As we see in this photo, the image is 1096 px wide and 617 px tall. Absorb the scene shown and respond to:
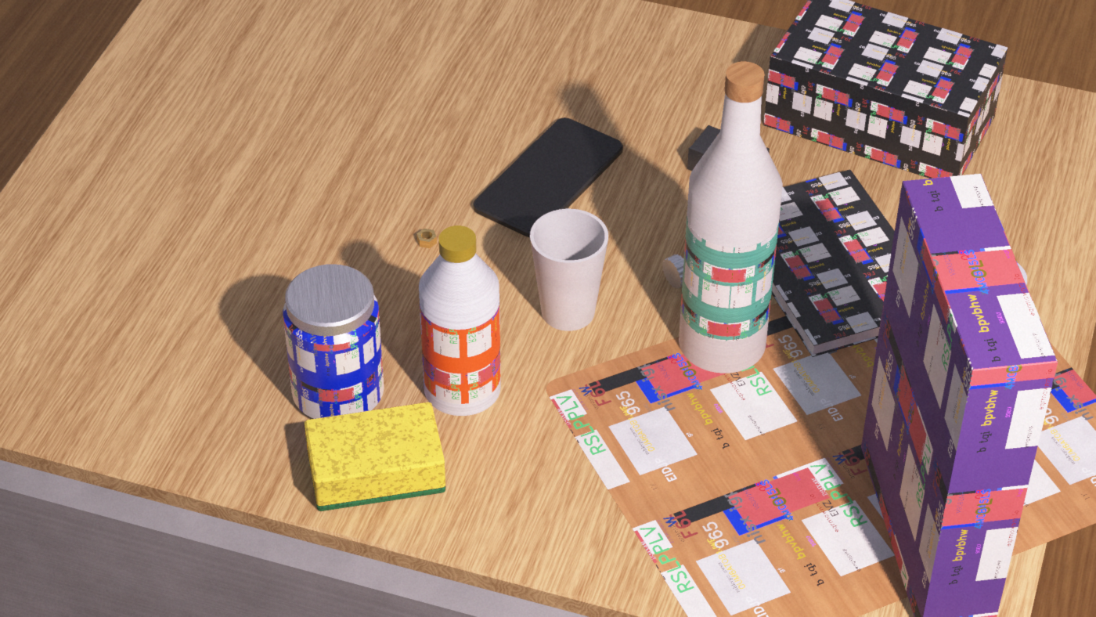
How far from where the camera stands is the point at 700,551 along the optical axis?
1819 millimetres

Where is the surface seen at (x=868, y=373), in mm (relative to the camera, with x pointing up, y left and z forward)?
(-56, -276, 1957)

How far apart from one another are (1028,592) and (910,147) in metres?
0.497

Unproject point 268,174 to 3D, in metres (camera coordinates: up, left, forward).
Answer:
(0.126, 0.262, 2.133)

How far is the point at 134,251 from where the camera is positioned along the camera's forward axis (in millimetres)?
2059

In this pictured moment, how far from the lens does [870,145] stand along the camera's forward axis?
2138mm

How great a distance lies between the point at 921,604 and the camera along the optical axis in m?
1.749

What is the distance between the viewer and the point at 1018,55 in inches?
138.62

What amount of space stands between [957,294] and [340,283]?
20.76 inches

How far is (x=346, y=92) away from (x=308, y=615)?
37.60 inches

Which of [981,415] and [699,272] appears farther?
[699,272]

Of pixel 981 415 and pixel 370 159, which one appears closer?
pixel 981 415

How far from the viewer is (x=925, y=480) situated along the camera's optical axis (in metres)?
1.699

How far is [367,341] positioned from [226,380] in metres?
0.160

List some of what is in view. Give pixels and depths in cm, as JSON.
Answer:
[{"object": "cup", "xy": [568, 265], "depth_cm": 192.1}, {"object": "phone", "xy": [548, 175], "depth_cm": 212.1}]

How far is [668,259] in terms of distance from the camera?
2016 mm

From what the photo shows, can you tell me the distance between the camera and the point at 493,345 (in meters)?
1.882

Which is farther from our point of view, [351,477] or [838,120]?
[838,120]
